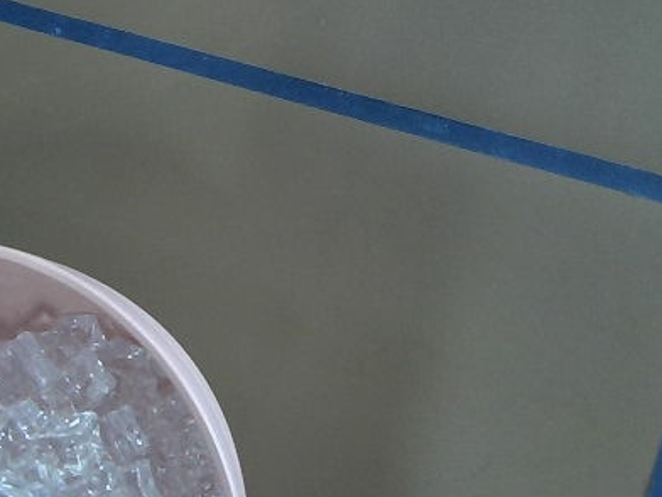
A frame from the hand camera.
3D distance between the spot at (181, 423) and the spot at (341, 36): 6.5 inches
the spot at (181, 423) z distance from camera: 11.7 inches
viewer distance to the spot at (617, 119): 12.1 inches
the spot at (341, 36) camera distance: 12.5 inches
which nearer the spot at (48, 430) or the spot at (22, 159): the spot at (48, 430)
